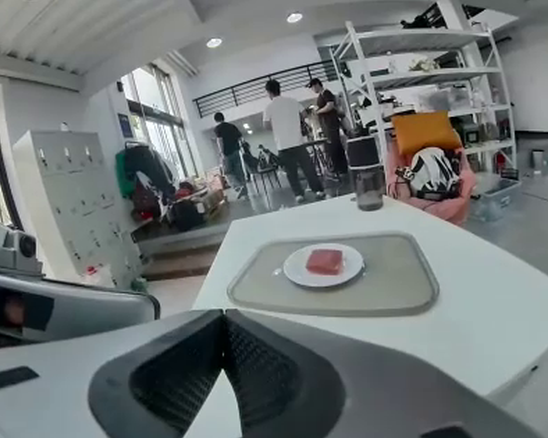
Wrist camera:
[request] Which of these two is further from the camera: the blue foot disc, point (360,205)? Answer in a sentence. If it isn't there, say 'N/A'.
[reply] N/A
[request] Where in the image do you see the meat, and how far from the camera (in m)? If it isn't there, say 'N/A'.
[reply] (326,262), 0.4 m
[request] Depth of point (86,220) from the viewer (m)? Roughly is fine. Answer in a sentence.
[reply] The depth is 1.5 m.
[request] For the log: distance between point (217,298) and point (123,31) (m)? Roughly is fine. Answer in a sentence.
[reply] They're about 2.9 m apart.
